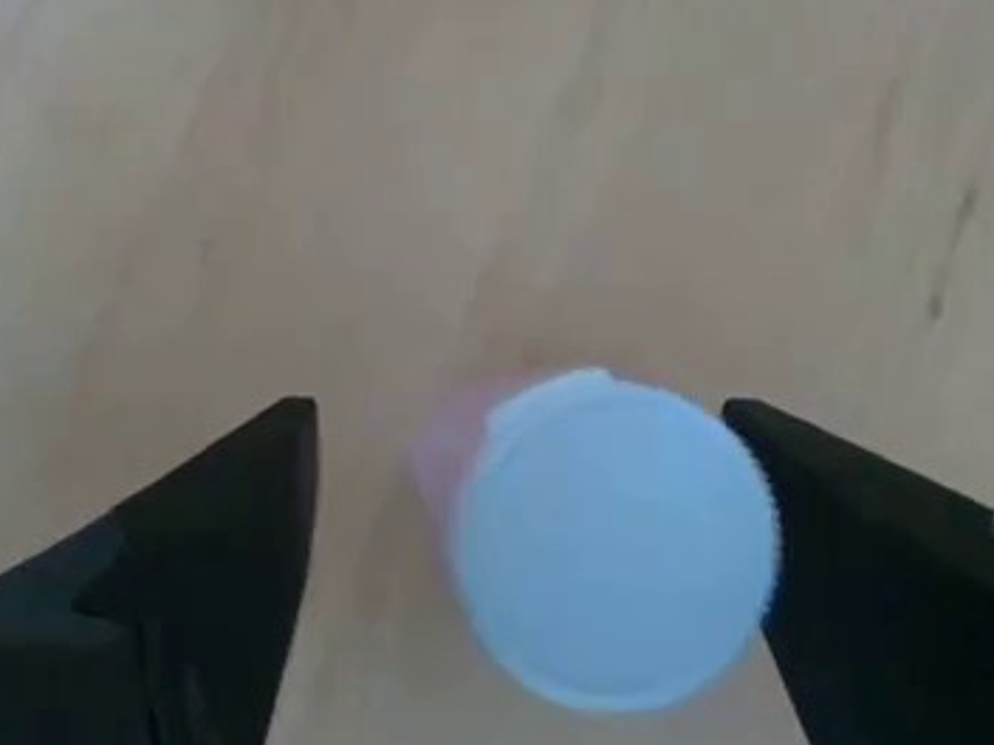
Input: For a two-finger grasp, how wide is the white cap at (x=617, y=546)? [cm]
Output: Probably around 2.6 cm.
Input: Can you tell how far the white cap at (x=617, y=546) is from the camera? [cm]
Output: Estimated at 7.1 cm.
